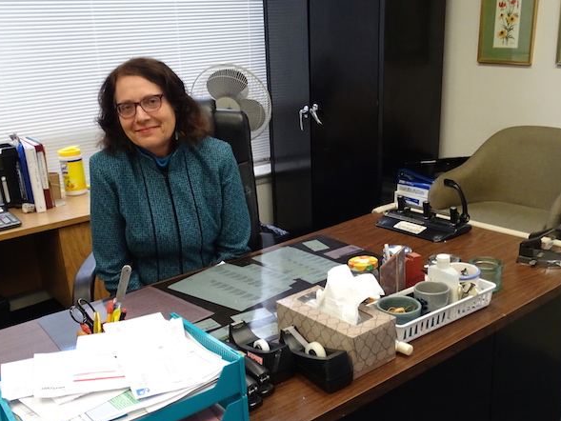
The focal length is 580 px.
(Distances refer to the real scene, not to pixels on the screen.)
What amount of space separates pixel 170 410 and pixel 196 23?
2875 millimetres

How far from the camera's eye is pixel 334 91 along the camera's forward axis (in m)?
3.27

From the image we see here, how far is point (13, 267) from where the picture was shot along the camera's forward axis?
281cm

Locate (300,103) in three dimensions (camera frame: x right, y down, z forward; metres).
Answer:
(0.12, -0.62, 3.44)

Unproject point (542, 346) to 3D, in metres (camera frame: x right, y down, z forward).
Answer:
(0.74, 0.38, 1.65)

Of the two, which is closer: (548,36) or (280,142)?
(548,36)

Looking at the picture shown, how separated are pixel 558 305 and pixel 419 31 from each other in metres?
1.95

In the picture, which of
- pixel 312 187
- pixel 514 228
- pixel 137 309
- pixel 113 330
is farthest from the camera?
pixel 312 187

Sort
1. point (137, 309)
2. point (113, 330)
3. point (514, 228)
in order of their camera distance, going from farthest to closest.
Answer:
point (514, 228)
point (137, 309)
point (113, 330)

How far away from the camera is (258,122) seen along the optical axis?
2965mm

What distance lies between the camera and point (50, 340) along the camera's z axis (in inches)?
50.8

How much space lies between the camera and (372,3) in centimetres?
297

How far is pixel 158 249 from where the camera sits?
187cm

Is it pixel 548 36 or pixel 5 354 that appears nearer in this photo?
pixel 5 354

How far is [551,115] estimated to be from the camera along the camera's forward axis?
120 inches

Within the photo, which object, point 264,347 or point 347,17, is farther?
point 347,17

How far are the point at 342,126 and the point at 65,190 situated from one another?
152 cm

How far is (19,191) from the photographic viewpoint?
2561 mm

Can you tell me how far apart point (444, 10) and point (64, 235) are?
2380 millimetres

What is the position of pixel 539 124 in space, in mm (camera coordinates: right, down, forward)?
(1354, -449, 3100)

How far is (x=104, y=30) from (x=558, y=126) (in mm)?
2373

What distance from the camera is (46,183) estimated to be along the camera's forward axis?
2.51m

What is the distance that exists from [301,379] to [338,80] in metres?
2.37
